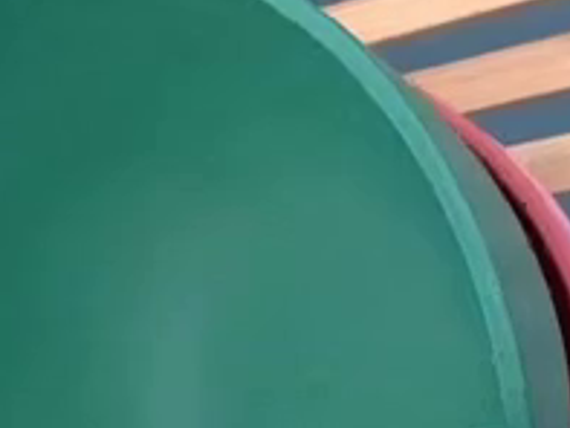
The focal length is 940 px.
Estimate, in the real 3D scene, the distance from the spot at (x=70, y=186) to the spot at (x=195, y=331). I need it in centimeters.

About 3.5 cm.

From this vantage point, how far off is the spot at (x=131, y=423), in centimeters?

About 18.8 cm.

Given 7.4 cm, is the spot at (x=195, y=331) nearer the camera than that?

No.

